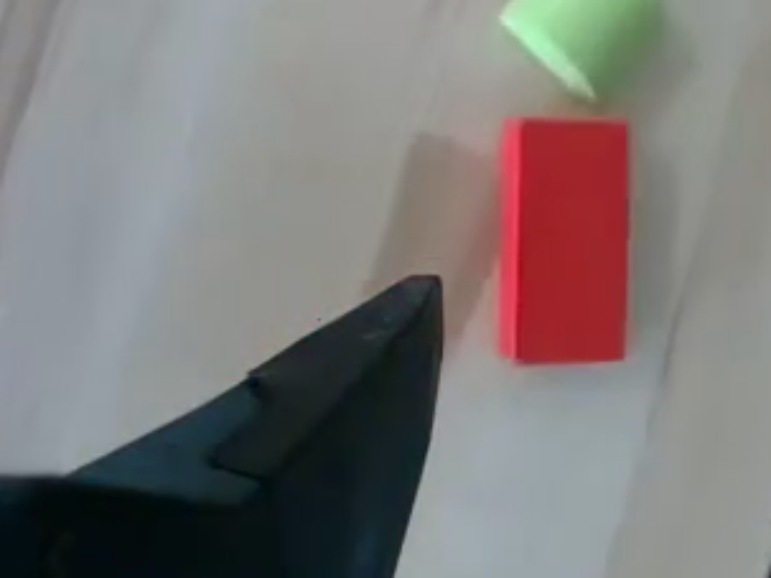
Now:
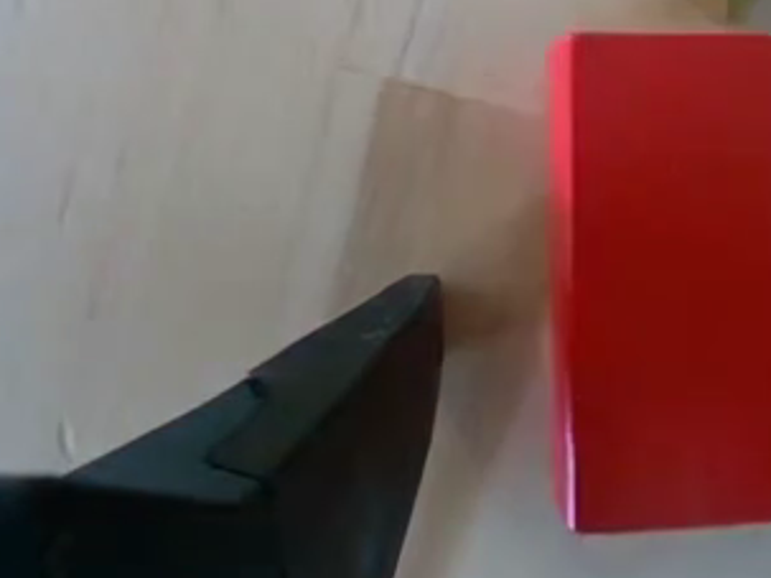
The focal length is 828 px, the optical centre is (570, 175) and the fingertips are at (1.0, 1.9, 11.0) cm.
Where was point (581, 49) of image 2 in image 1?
[524, 129]
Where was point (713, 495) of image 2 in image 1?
[581, 349]
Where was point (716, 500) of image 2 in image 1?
[583, 351]
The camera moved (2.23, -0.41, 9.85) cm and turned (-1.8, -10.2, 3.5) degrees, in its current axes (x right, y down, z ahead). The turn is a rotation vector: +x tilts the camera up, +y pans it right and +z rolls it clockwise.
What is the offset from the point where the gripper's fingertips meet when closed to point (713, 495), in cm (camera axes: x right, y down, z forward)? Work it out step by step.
In image 1: (581, 349)
Lens distortion: small
With the camera's turn undone = (581, 349) rotated by (1.8, 10.2, -3.5) degrees = (740, 320)
Parallax in y = 320 - 495 = -175 px
Pixels from centre = 320 - 175 = 145 px
Depth = (focal length · move down - pixels from centre · move ahead) / parallax = (828 · (-0.41) - 145 · 9.85) / (-175) = (-339.48 - 1428.25) / (-175) = -1767.73 / (-175) = 10.1 cm
Right of the camera = (x - centre x) · depth / focal length = (713 - 570) · 10.1 / 828 = 1.7 cm
Down from the camera = (y - centre y) · depth / focal length = (495 - 175) · 10.1 / 828 = 3.9 cm
From the fingertips = (right, down, depth) - fingertips = (1.7, 3.9, 10.1) - (1.0, 1.9, 11.0) = (0.7, 2.0, -0.9) cm
Would closing now pinch that exact spot? maybe
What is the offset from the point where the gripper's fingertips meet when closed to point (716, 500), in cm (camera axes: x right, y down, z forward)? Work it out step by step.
In image 1: (583, 351)
Lens distortion: small
With the camera's turn undone = (583, 351) rotated by (1.8, 10.2, -3.5) degrees = (742, 321)
Parallax in y = 321 - 500 = -179 px
Pixels from centre = 321 - 175 = 146 px
Depth = (focal length · move down - pixels from centre · move ahead) / parallax = (828 · (-0.41) - 146 · 9.85) / (-179) = (-339.48 - 1438.1) / (-179) = -1777.58 / (-179) = 9.9 cm
Right of the camera = (x - centre x) · depth / focal length = (716 - 570) · 9.9 / 828 = 1.7 cm
Down from the camera = (y - centre y) · depth / focal length = (500 - 175) · 9.9 / 828 = 3.9 cm
From the fingertips = (right, down, depth) - fingertips = (1.7, 3.9, 9.9) - (1.0, 1.9, 11.0) = (0.7, 2.0, -1.1) cm
Would closing now pinch that exact spot? maybe
